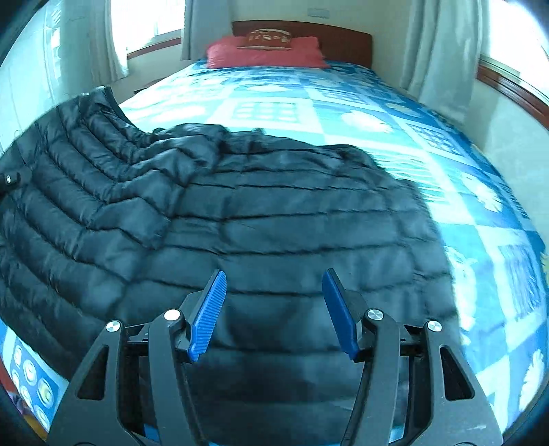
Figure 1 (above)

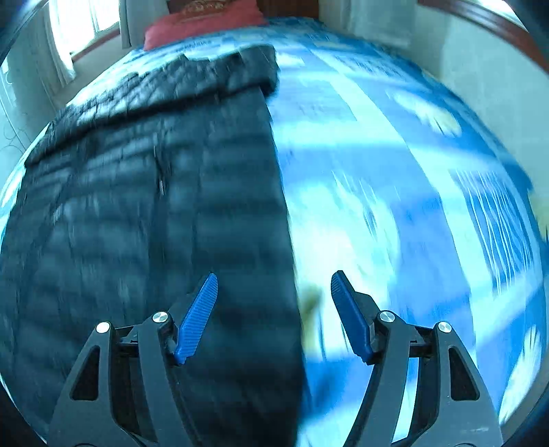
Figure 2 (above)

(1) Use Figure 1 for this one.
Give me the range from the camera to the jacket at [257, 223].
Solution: 8 inches
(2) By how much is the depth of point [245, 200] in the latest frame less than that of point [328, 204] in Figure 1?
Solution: 3 inches
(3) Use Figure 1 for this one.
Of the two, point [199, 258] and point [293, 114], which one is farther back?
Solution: point [293, 114]
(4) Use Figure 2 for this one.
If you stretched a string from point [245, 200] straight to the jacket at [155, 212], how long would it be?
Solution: 3 inches
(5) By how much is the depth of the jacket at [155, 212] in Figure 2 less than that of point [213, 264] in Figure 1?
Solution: 1 inch
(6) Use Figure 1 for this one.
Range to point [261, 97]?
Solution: 22 inches
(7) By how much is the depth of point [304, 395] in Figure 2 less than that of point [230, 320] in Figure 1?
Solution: 2 inches
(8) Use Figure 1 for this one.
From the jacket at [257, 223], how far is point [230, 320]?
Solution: 4 inches
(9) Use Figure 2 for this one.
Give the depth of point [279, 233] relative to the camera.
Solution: 6 inches
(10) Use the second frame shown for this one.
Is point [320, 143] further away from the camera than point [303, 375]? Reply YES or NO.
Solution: YES
